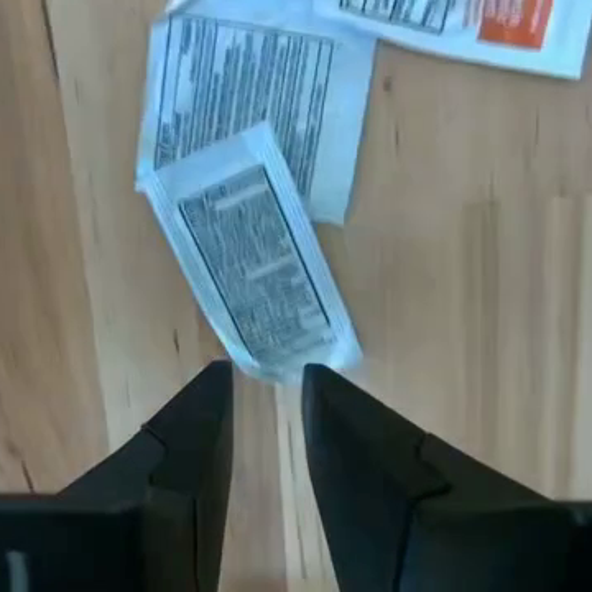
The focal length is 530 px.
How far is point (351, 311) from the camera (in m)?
0.132
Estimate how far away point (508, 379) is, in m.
0.136
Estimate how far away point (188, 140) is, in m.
0.121
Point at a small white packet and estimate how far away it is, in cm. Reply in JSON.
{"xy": [255, 63], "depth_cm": 11.9}
